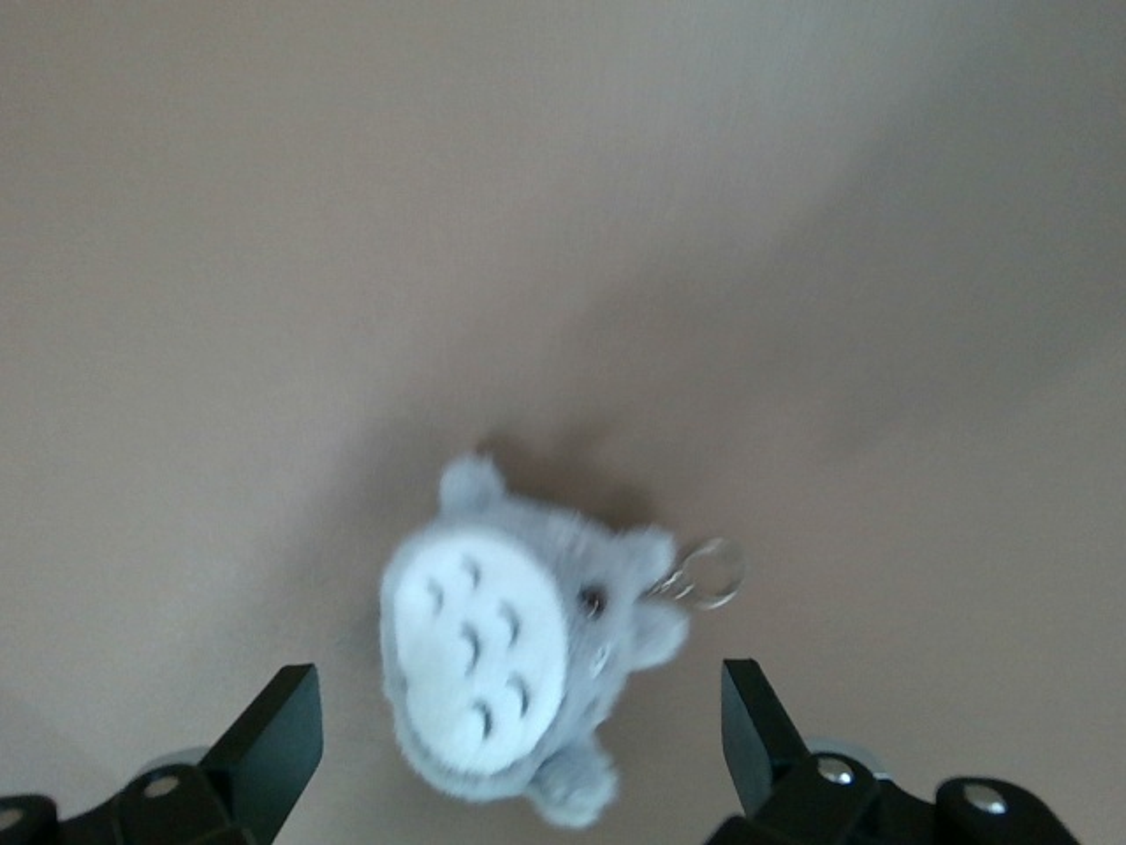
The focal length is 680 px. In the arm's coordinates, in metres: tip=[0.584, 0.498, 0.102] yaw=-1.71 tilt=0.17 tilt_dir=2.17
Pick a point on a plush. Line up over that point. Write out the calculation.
Plush: at (521, 611)
Going straight down, the gripper lands at: (539, 614)
Gap right in the picture ≈ -0.005 m
Gap up in the picture ≈ 0.000 m
Picture right, in the arm's axes = (cos(yaw), sin(yaw)) = (cos(-1.71), sin(-1.71)) = (-0.139, -0.990)
Picture up, in the arm's axes = (-sin(yaw), cos(yaw)) = (0.990, -0.139)
Move = gap right * picture right + gap up * picture up = -0.005 * (-0.139, -0.990) + 0.000 * (0.990, -0.139) = (0.001, 0.005) m
New position = tip + move = (0.584, 0.498) + (0.001, 0.005) = (0.585, 0.503) m
Length of the move = sqrt(0.001^2 + 0.005^2) = 0.005 m
Lined up already (within 0.02 m)? 0.005 < 0.02, so yes
